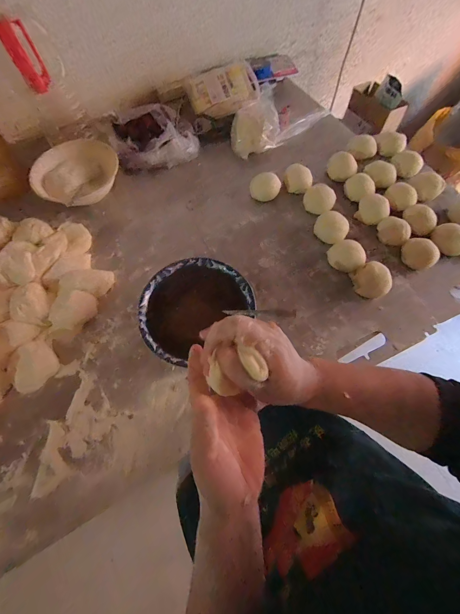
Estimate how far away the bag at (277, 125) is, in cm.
59.4
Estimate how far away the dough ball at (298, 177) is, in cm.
54.7
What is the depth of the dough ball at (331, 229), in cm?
49.2
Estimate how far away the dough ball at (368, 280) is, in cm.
43.7
